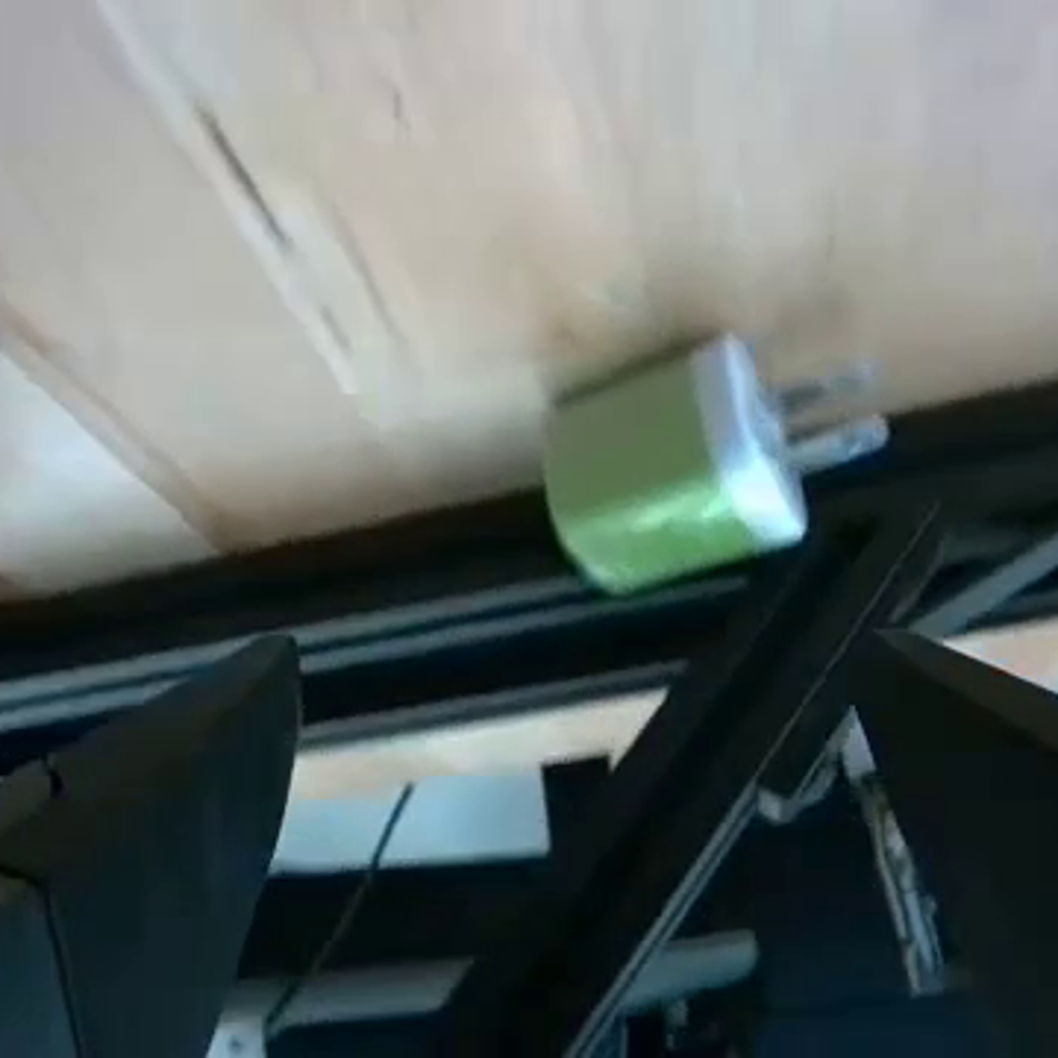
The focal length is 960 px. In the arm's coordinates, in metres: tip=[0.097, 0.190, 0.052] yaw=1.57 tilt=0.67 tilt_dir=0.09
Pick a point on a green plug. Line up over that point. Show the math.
Green plug: at (677, 468)
Where the gripper would land: (557, 278)
Error right in the image ≈ 0.017 m
Error up in the image ≈ -0.018 m
Image right, in the arm's axes = (cos(yaw), sin(yaw)) = (cos(1.57), sin(1.57)) = (0.001, 1.000)
Image up, in the arm's axes = (-sin(yaw), cos(yaw)) = (-1.000, 0.001)
Move = error right * image right + error up * image up = 0.017 * (0.001, 1.000) + (-0.018) * (-1.000, 0.001) = (0.018, 0.017) m
Target = tip + move = (0.097, 0.190) + (0.018, 0.017) = (0.115, 0.207) m
Distance to move = sqrt(0.018^2 + 0.017^2) = 0.025 m
Lined up before the move (within 0.02 m)? 0.025 >= 0.02, so no
